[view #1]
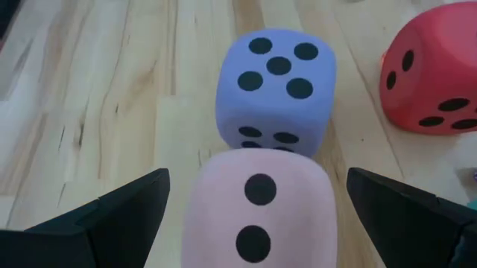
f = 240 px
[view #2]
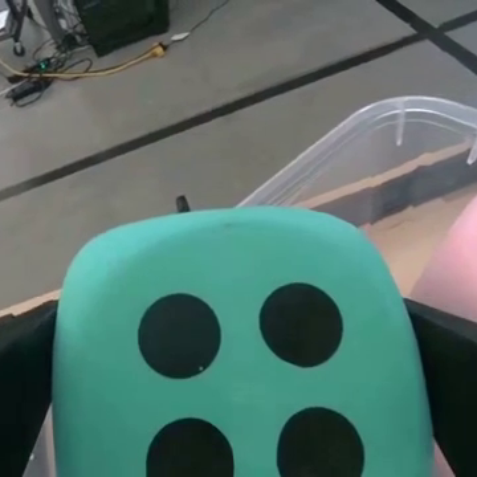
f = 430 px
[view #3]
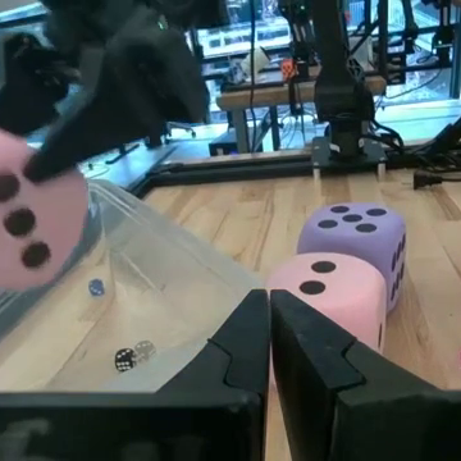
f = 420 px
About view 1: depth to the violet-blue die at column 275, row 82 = 16.2 cm
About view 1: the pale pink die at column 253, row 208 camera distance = 12.6 cm
